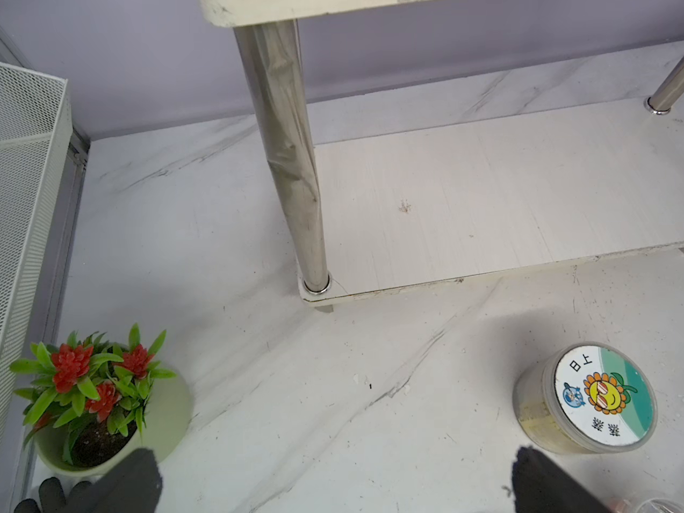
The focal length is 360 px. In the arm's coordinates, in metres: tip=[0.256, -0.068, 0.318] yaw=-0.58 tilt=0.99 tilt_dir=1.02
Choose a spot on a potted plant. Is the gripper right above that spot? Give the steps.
Potted plant: at (124, 393)
Going straight down, the gripper lands at: (355, 483)
Error right in the image: about -0.178 m
Error up in the image: about 0.058 m
Image right, in the arm's axes = (cos(yaw), sin(yaw)) = (cos(-0.58), sin(-0.58)) = (0.836, -0.548)
Image up, in the arm's axes = (-sin(yaw), cos(yaw)) = (0.548, 0.836)
Move = error right * image right + error up * image up = -0.178 * (0.836, -0.548) + 0.058 * (0.548, 0.836) = (-0.117, 0.146) m
Target = tip + move = (0.256, -0.068) + (-0.117, 0.146) = (0.139, 0.078) m
Distance to move = sqrt((-0.117)^2 + 0.146^2) = 0.187 m
Lined up (within 0.02 m)? 0.187 >= 0.02, so no
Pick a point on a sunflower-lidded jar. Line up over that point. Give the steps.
Sunflower-lidded jar: at (582, 397)
Going straight down, the gripper lands at: (355, 483)
Error right in the image: about 0.190 m
Error up in the image: about 0.055 m
Image right, in the arm's axes = (cos(yaw), sin(yaw)) = (cos(-0.58), sin(-0.58)) = (0.836, -0.548)
Image up, in the arm's axes = (-sin(yaw), cos(yaw)) = (0.548, 0.836)
Move = error right * image right + error up * image up = 0.190 * (0.836, -0.548) + 0.055 * (0.548, 0.836) = (0.189, -0.058) m
Target = tip + move = (0.256, -0.068) + (0.189, -0.058) = (0.445, -0.126) m
Distance to move = sqrt(0.189^2 + (-0.058)^2) = 0.198 m
Lined up to begin with (within 0.02 m)? 0.198 >= 0.02, so no
